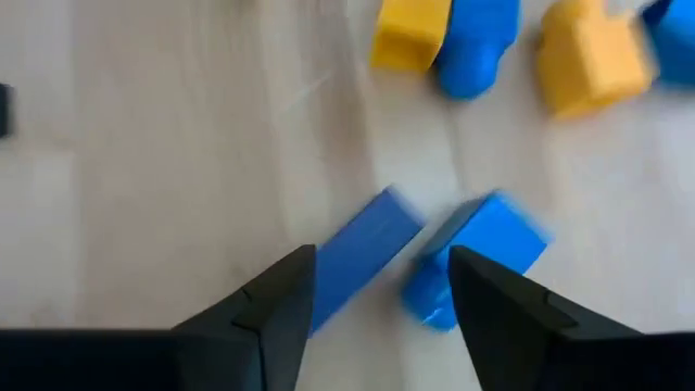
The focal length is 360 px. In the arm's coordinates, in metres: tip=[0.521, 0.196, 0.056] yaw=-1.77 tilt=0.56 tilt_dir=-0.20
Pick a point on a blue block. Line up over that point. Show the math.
Blue block: pixel (355, 254)
Going straight down, the gripper lands at: (375, 260)
Error right in the picture: about -0.008 m
Error up in the picture: about 0.003 m
Picture right, in the arm's axes = (cos(yaw), sin(yaw)) = (cos(-1.77), sin(-1.77)) = (-0.198, -0.980)
Picture up, in the arm's axes = (-sin(yaw), cos(yaw)) = (0.980, -0.198)
Move = error right * picture right + error up * picture up = -0.008 * (-0.198, -0.980) + 0.003 * (0.980, -0.198) = (0.005, 0.007) m
Target = tip + move = (0.521, 0.196) + (0.005, 0.007) = (0.526, 0.203) m
Distance to move = sqrt(0.005^2 + 0.007^2) = 0.009 m
Lined up before the move (within 0.02 m)? 0.009 < 0.02, so yes
